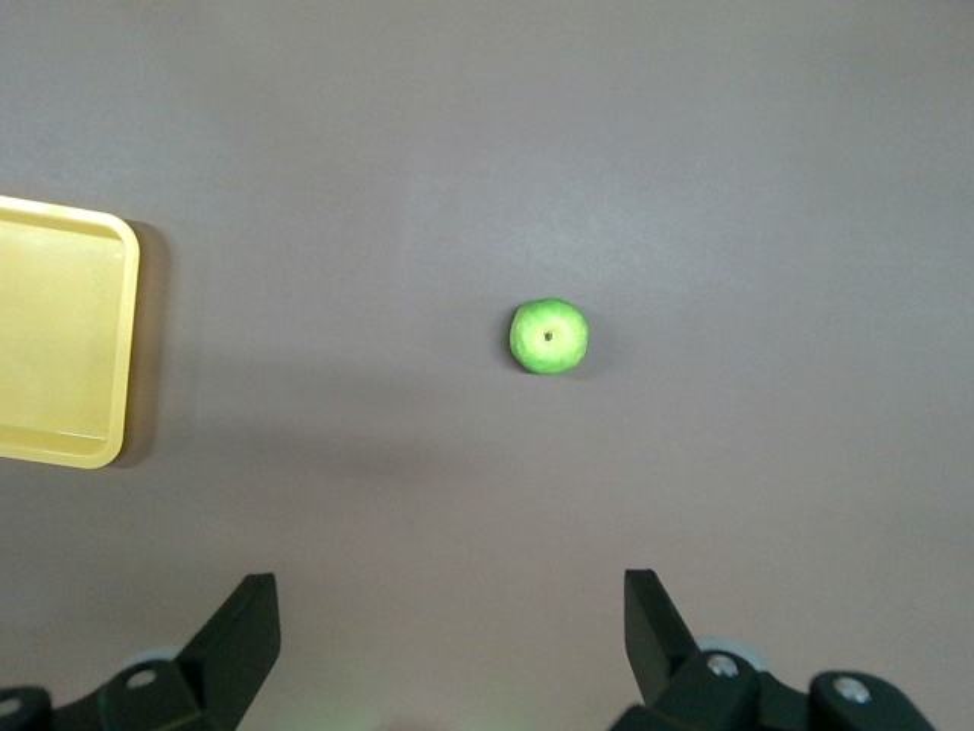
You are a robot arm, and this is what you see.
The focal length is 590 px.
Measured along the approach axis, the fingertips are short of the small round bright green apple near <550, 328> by 16.0 inches.
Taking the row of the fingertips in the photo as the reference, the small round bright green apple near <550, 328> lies above it.
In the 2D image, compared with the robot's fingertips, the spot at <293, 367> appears higher.
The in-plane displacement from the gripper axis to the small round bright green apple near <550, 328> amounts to 2.8 inches right and 2.0 inches up.
